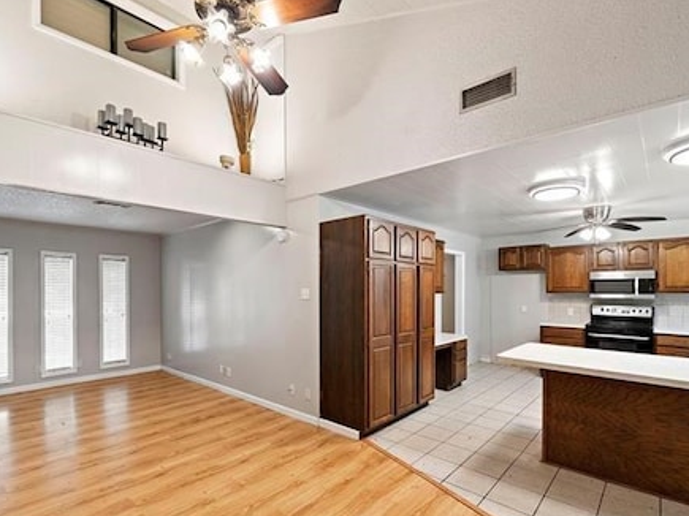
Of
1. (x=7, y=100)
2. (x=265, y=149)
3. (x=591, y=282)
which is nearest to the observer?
(x=7, y=100)

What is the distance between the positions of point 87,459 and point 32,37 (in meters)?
3.97

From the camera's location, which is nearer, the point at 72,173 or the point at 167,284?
the point at 72,173

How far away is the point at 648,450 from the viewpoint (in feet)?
8.12

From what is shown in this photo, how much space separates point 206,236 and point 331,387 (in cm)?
310

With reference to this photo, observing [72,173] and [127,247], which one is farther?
[127,247]

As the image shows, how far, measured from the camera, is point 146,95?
173 inches

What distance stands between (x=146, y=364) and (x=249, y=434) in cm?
374

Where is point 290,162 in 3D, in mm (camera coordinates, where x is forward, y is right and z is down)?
(4316, -615, -1075)

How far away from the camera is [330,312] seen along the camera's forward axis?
3.80 meters

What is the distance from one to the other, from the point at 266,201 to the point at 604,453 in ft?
12.6

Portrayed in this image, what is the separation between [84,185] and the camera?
293 centimetres

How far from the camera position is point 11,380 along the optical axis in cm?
500

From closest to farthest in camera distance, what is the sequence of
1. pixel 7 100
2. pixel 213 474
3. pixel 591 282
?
pixel 213 474
pixel 7 100
pixel 591 282

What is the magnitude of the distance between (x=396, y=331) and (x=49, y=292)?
521 centimetres

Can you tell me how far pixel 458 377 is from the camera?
517 cm

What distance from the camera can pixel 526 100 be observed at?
7.95 ft

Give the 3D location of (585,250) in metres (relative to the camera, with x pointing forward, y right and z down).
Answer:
(5.80, 3.84, -0.08)

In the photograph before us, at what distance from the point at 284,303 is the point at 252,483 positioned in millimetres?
1965

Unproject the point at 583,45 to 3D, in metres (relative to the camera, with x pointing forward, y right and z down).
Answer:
(2.19, 1.38, -1.21)

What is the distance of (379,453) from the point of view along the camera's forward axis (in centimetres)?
314

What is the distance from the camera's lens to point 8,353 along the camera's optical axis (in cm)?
502

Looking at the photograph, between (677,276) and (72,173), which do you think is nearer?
(72,173)
